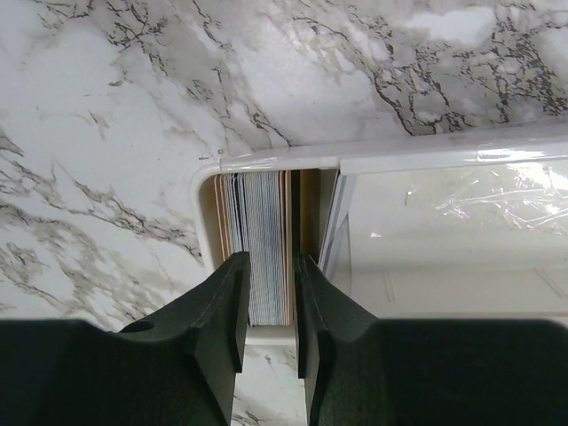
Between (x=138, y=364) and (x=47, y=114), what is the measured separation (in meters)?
0.237

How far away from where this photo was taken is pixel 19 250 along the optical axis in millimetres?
268

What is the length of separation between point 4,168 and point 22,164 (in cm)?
1.5

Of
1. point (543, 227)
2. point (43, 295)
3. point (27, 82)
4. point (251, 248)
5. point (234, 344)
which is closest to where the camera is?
point (234, 344)

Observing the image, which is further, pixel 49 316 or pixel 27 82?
pixel 49 316

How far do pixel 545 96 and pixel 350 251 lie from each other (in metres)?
0.131

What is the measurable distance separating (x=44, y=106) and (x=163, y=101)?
8.2 cm

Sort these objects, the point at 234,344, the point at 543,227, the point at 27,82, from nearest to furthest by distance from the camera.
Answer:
the point at 234,344 → the point at 543,227 → the point at 27,82

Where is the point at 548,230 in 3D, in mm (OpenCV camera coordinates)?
(148, 7, 195)

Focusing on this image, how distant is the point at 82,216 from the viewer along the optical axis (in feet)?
0.810

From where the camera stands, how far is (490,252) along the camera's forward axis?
0.205 meters

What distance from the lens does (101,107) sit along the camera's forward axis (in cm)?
21.4

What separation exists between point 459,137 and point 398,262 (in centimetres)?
8.6

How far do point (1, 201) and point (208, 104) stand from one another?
18.0 cm

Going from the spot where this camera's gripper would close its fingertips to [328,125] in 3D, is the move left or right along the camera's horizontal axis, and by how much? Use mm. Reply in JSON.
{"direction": "right", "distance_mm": 30}

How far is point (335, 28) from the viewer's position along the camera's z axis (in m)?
0.178

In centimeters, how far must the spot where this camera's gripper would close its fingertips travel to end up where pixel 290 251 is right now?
2.0

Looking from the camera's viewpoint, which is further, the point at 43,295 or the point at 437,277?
the point at 43,295

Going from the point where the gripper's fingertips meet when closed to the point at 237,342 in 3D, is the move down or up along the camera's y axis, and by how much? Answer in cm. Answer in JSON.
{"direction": "down", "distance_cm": 2.1}

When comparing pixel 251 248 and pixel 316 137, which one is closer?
pixel 251 248

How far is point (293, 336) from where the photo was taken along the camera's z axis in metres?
0.182

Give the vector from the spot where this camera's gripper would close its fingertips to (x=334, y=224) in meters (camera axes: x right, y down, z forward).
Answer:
(0.029, -0.015, 0.016)

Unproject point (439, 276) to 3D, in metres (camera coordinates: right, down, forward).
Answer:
(0.093, 0.036, 0.212)

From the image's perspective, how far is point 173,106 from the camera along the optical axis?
207mm

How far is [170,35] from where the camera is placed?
192 mm

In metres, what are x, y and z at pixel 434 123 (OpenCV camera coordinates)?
(0.080, -0.051, 0.188)

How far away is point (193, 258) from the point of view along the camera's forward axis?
0.245m
